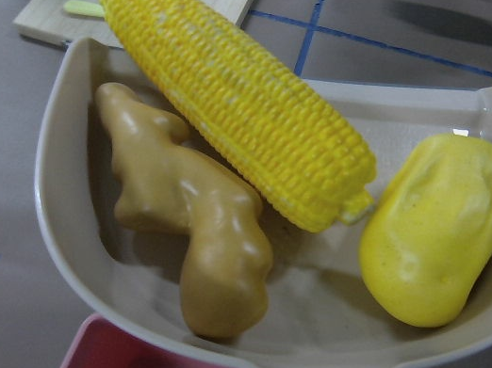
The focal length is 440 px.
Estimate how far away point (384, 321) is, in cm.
18.9
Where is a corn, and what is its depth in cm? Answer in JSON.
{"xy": [290, 144], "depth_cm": 17.7}
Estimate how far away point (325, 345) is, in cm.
18.4
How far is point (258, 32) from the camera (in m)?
0.559
